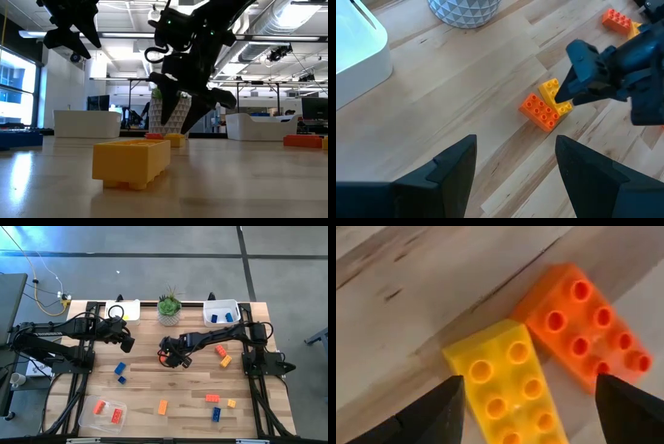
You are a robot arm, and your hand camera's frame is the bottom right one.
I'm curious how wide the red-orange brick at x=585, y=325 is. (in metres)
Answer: Maybe 0.032 metres.
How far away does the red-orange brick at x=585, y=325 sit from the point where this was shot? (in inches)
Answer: That's 5.2 inches.
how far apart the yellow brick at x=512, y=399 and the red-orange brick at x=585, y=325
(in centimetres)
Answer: roughly 4.4 centimetres
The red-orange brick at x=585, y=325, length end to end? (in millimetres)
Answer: Somewhere around 66 millimetres.
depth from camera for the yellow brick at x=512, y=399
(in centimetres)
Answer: 12.6 centimetres from the camera.
